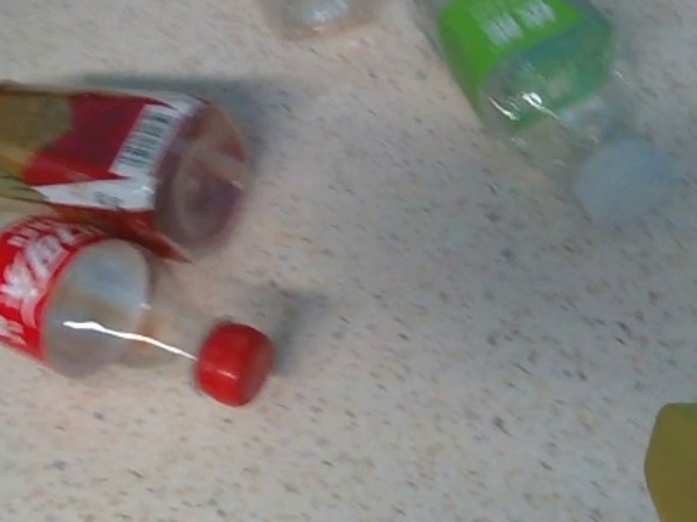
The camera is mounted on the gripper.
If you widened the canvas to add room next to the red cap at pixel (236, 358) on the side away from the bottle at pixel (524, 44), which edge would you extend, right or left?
left
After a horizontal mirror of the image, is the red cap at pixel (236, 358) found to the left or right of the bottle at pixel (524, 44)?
right
